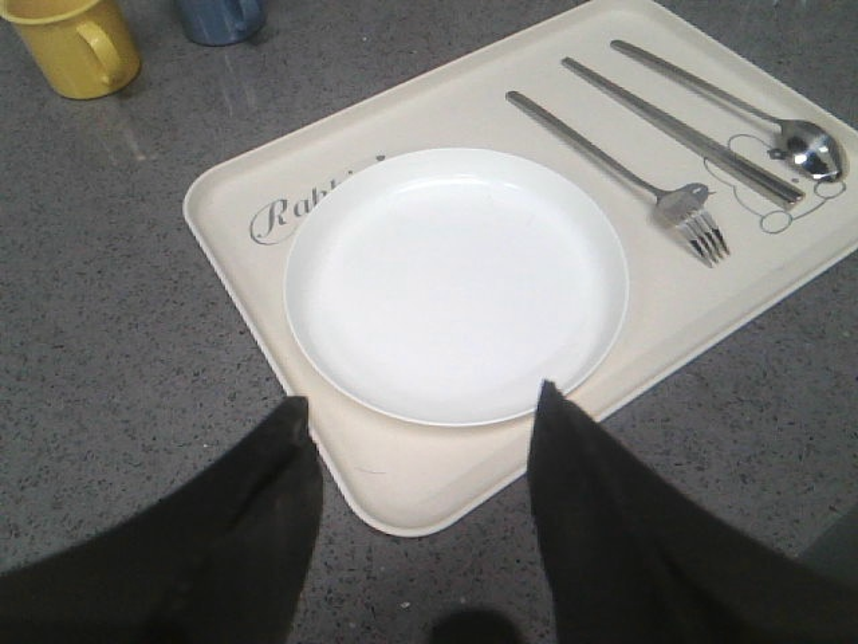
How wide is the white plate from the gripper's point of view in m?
about 0.182 m
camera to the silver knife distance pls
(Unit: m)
about 0.394 m
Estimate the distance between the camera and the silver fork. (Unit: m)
about 0.381 m
